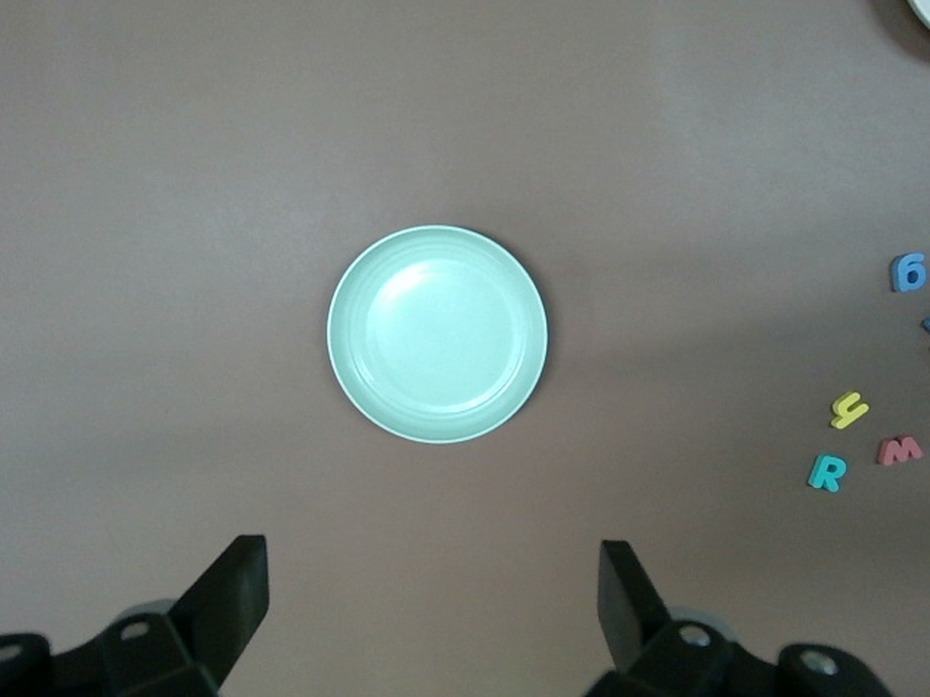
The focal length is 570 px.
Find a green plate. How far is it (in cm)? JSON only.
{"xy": [438, 334], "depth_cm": 53.1}
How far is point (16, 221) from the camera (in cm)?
52.9
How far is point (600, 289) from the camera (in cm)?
52.2
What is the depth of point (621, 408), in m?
0.54
